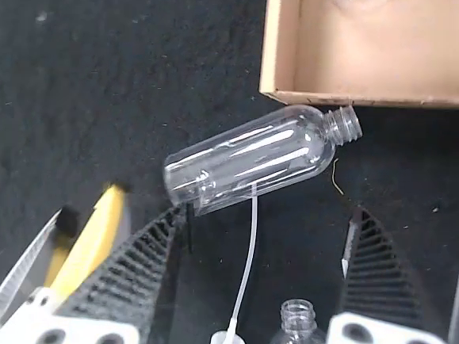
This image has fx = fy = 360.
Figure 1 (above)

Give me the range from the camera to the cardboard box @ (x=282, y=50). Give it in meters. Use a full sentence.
The cardboard box @ (x=282, y=50) lies at roughly 0.18 metres from the camera.
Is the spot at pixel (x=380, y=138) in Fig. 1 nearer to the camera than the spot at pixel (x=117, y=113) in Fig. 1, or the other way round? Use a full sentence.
For the spot at pixel (x=117, y=113) in Fig. 1 versus the spot at pixel (x=380, y=138) in Fig. 1, closer to the camera is the spot at pixel (x=380, y=138) in Fig. 1.
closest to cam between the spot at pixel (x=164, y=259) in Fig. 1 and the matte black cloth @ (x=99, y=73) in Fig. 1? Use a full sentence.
Weighing the spot at pixel (x=164, y=259) in Fig. 1 against the matte black cloth @ (x=99, y=73) in Fig. 1 for camera distance, the nearer is the spot at pixel (x=164, y=259) in Fig. 1.
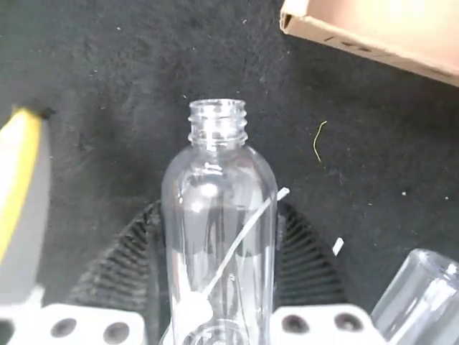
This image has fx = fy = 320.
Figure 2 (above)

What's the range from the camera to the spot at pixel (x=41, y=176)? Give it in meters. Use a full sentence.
The spot at pixel (x=41, y=176) sits 0.20 metres from the camera.
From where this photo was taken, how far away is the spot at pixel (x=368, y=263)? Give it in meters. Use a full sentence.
From the lens, the spot at pixel (x=368, y=263) is about 0.19 metres away.
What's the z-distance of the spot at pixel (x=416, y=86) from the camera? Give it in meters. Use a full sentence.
From the lens, the spot at pixel (x=416, y=86) is about 0.16 metres away.
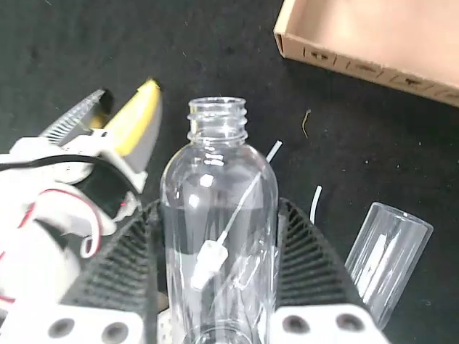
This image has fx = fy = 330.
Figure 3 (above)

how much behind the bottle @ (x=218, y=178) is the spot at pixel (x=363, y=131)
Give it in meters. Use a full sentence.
Seen from the camera, the spot at pixel (x=363, y=131) lies further off than the bottle @ (x=218, y=178) by about 0.14 metres.
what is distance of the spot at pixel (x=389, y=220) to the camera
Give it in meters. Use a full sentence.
The distance from the camera to the spot at pixel (x=389, y=220) is 0.25 metres.
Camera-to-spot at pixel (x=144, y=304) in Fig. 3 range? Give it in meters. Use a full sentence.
The spot at pixel (x=144, y=304) in Fig. 3 sits 0.09 metres from the camera.
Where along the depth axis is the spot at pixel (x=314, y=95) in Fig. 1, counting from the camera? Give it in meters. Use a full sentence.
The camera sees the spot at pixel (x=314, y=95) in Fig. 1 at a depth of 0.18 metres.
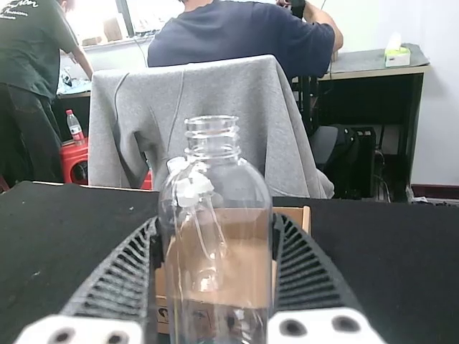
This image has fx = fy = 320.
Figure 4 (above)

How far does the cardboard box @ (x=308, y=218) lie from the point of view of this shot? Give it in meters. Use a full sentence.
The distance between the lens and the cardboard box @ (x=308, y=218) is 0.34 metres.
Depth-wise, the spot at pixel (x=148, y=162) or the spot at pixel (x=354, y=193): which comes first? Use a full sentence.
For the spot at pixel (x=148, y=162) versus the spot at pixel (x=354, y=193), closer to the camera is the spot at pixel (x=148, y=162).
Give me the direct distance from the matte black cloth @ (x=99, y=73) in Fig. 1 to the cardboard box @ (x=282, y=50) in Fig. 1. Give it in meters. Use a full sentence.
Between the matte black cloth @ (x=99, y=73) in Fig. 1 and the cardboard box @ (x=282, y=50) in Fig. 1, the distance is 0.14 metres.
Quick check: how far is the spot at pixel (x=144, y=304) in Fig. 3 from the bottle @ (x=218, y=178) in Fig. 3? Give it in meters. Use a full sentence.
The Euclidean distance from the spot at pixel (x=144, y=304) in Fig. 3 to the bottle @ (x=218, y=178) in Fig. 3 measures 0.05 metres.
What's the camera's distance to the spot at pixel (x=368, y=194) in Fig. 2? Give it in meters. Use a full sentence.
The camera's distance to the spot at pixel (x=368, y=194) in Fig. 2 comes out to 0.18 metres.
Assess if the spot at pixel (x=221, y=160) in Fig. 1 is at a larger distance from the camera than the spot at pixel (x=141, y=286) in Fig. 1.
Yes
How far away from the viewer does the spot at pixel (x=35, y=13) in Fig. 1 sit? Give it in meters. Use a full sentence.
The spot at pixel (x=35, y=13) in Fig. 1 appears at a camera distance of 0.27 metres.
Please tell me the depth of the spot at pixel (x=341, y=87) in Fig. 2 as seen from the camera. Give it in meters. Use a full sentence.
Relative to the camera, the spot at pixel (x=341, y=87) in Fig. 2 sits at a depth of 0.17 metres.
